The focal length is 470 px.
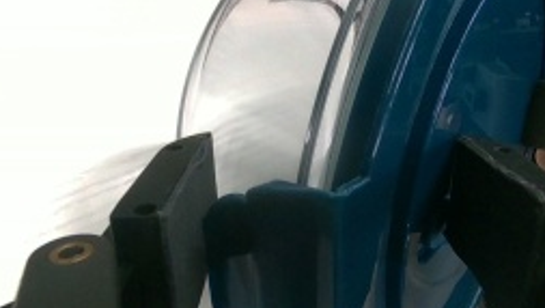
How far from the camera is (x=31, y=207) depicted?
0.326m

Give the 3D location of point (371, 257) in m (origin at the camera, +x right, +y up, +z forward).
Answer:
(0.020, -0.021, 0.092)

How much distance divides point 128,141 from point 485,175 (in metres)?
0.337

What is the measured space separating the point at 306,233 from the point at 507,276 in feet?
0.131

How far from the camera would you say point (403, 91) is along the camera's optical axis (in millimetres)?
86

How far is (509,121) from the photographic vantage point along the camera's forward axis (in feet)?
0.481

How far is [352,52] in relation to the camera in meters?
0.090

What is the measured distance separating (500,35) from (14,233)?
0.309 m

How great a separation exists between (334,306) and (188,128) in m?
0.092

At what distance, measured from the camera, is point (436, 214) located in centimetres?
11.1

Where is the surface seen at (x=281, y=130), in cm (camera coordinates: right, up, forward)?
(0.2, 0.6, 11.6)

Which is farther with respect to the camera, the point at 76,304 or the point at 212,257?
the point at 212,257

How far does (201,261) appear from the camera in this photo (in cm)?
9.6

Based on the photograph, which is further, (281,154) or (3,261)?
(3,261)

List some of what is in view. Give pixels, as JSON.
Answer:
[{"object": "clear bowl", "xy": [272, 85]}]

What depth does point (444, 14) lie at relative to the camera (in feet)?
0.299

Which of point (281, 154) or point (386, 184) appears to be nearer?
point (386, 184)

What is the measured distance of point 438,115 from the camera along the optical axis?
0.318ft
